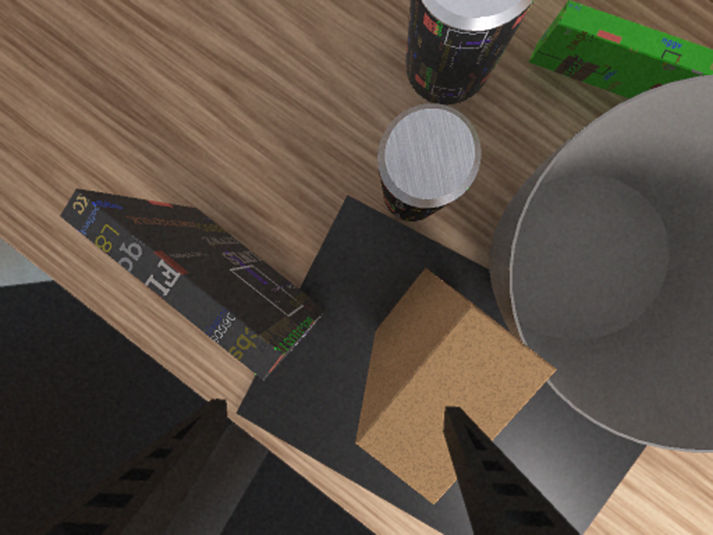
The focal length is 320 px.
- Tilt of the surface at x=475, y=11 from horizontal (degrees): 3 degrees
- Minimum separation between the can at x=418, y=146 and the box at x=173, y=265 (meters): 0.111 m
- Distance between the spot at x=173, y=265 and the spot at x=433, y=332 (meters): 0.156 m
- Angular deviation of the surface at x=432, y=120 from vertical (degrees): 90 degrees
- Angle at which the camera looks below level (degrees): 82 degrees
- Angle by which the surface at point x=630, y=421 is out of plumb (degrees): 6 degrees
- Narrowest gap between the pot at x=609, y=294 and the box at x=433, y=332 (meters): 0.005 m
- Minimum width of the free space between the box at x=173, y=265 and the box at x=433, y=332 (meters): 0.052 m
